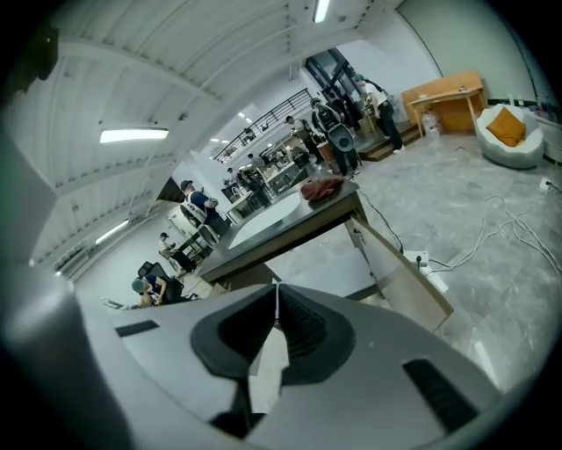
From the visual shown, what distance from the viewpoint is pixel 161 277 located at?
167.6cm

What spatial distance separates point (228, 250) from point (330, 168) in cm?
274.7

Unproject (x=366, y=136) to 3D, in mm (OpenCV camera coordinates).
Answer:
(2518, -2406, 3050)

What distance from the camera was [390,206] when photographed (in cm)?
114.2

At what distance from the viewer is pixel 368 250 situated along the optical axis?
0.419 m

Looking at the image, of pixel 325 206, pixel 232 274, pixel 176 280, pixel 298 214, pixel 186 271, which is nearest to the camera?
pixel 325 206

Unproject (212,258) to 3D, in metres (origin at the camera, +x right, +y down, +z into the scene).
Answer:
(-0.365, 0.210, 0.662)

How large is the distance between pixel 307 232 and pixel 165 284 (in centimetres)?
247.1

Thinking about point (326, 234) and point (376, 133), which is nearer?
point (326, 234)

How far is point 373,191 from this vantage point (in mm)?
1523

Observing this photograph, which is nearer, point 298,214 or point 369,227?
point 369,227

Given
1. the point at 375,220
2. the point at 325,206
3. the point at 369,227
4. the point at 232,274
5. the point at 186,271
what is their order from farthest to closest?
the point at 186,271 → the point at 375,220 → the point at 232,274 → the point at 325,206 → the point at 369,227

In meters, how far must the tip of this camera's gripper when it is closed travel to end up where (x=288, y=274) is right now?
1.317

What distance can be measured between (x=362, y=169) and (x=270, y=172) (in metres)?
2.006

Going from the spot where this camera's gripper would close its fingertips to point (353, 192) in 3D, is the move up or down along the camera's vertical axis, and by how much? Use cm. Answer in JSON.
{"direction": "up", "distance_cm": 13.4}

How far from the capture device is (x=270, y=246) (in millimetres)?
473

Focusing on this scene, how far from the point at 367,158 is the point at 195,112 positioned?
3.654 m

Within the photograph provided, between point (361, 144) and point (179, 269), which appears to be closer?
point (361, 144)

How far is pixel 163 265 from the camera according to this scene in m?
3.402

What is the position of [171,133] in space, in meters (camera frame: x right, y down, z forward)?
(-2.274, -1.839, 2.040)

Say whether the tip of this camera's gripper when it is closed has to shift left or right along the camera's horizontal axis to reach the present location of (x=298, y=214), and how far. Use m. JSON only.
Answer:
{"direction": "right", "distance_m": 0.071}

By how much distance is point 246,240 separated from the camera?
1.827 ft

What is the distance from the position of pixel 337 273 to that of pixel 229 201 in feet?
10.794

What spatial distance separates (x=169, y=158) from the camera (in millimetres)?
2715

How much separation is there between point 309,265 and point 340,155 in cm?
201.5

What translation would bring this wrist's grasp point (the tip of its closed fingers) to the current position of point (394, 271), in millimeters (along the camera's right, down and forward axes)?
(290, 72, 146)

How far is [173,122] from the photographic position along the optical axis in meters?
1.809
